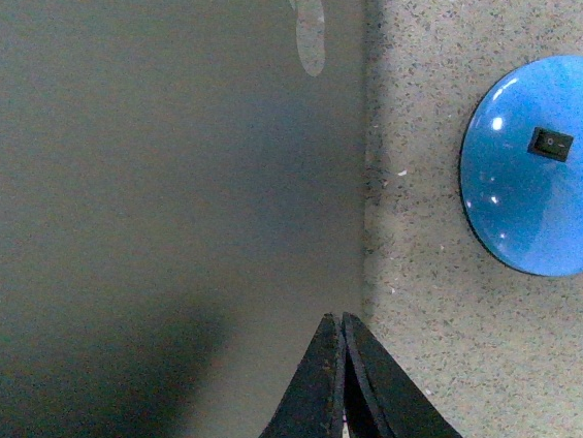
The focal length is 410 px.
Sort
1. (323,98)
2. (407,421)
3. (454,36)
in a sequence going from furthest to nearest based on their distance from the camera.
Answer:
(454,36)
(323,98)
(407,421)

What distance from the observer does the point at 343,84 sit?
23.0 centimetres

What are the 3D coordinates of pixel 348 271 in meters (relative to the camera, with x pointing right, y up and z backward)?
(0.033, -0.030, -0.236)

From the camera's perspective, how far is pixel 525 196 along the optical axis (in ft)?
0.801

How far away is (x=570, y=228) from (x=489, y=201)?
5.7cm

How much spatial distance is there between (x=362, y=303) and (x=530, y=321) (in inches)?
4.92

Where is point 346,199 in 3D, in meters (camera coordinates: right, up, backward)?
(0.031, 0.011, -0.234)

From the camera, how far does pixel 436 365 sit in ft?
0.856

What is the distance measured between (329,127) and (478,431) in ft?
0.741

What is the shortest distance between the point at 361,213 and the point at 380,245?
25mm

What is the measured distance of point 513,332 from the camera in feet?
0.891

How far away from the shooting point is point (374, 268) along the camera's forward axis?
0.813 feet

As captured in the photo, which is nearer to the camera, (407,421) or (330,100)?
(407,421)

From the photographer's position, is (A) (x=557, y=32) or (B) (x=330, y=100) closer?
(B) (x=330, y=100)

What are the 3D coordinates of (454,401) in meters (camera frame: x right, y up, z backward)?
(0.108, -0.121, -0.265)

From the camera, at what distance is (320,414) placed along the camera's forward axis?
6.6 centimetres

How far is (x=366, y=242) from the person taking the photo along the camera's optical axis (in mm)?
246

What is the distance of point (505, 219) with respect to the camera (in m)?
0.248

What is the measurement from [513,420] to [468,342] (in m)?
0.071

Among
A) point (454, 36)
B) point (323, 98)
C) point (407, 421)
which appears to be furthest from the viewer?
point (454, 36)

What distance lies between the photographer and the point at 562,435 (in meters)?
0.286

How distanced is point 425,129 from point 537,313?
5.86 inches
